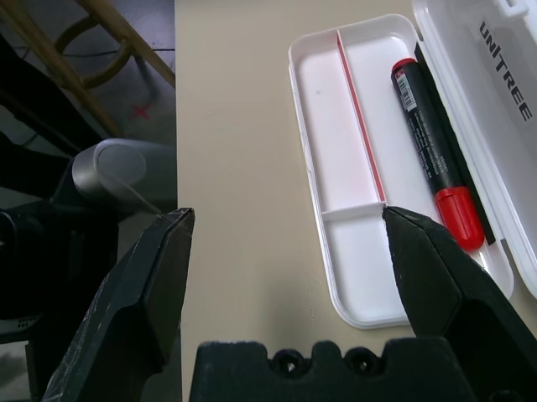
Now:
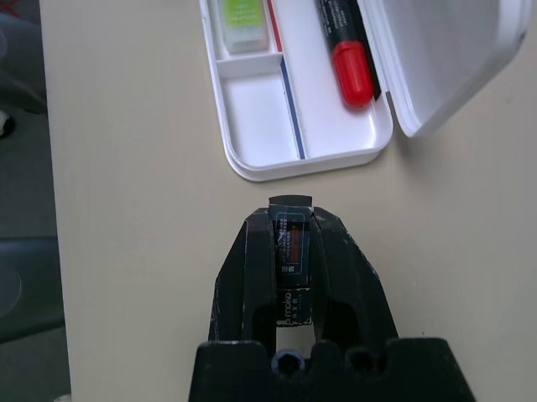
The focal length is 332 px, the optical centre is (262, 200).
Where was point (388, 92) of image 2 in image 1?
[503, 240]
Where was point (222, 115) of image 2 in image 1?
[328, 263]
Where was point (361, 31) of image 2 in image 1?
[465, 175]
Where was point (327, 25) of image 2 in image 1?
[427, 170]
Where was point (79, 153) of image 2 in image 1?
[202, 295]
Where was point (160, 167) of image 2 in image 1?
[271, 311]
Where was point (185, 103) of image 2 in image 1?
[292, 248]
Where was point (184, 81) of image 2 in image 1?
[291, 227]
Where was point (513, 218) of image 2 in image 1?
out of view
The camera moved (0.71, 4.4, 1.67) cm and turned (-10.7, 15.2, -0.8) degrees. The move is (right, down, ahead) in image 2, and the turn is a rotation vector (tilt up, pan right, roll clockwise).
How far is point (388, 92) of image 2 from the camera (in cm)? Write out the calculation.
In image 1: (503, 240)
Lens distortion: small
Without the rotation = (503, 240) rotated by (10.7, -15.2, 0.8) degrees = (387, 179)
Disparity in y = 179 - 92 = 87 px
Pixels from centre = 179 - 200 = -21 px
Depth = (focal length * move down - pixels from centre * move ahead) / disparity = (332 * 4.4 - (-21) * 1.67) / 87 = (1460.8 - (-35.07)) / 87 = 1495.87 / 87 = 17.2 cm
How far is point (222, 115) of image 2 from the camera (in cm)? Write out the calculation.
In image 1: (328, 263)
Lens distortion: small
Without the rotation = (328, 263) rotated by (10.7, -15.2, 0.8) degrees = (238, 200)
Disparity in y = 200 - 115 = 85 px
Pixels from centre = 200 - 200 = 0 px
Depth = (focal length * move down - pixels from centre * move ahead) / disparity = (332 * 4.4 - 0 * 1.67) / 85 = (1460.8 - 0) / 85 = 1460.8 / 85 = 17.2 cm
